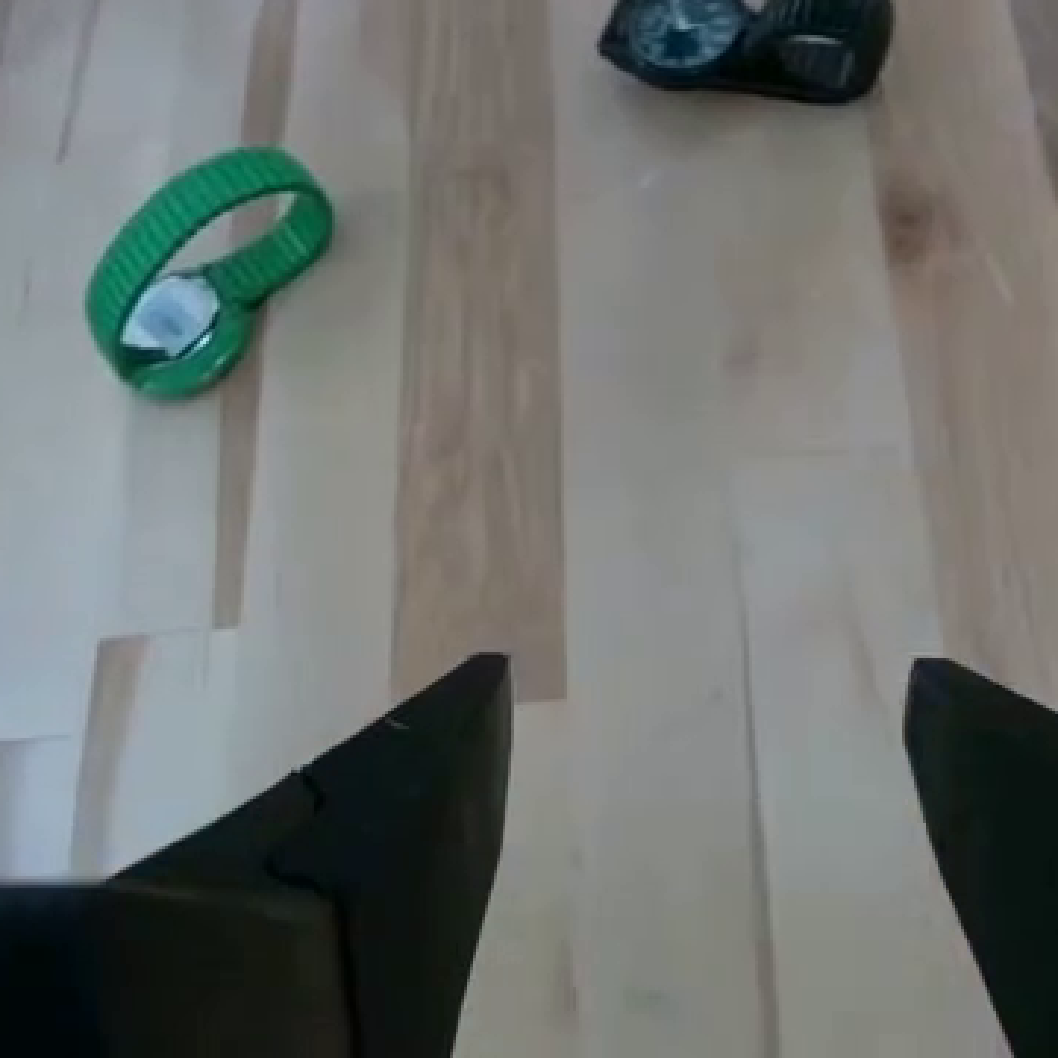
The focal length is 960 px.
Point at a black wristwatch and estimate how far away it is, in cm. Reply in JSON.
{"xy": [800, 48], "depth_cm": 25.2}
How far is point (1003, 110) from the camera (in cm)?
25.3
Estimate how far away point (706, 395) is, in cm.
24.6
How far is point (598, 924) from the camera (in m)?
0.21
